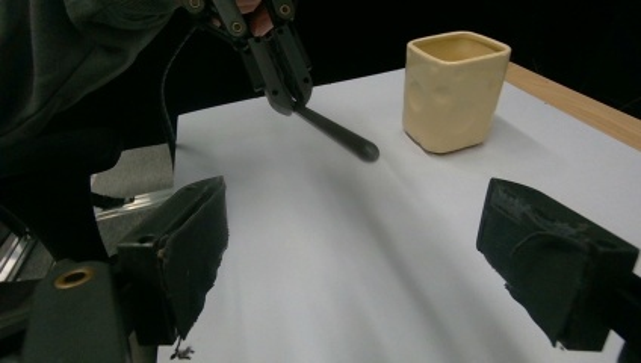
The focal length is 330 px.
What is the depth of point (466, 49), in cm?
37.5
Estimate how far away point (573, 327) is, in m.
0.07
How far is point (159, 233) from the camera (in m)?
0.07
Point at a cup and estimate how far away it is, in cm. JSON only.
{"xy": [457, 77], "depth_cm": 31.1}
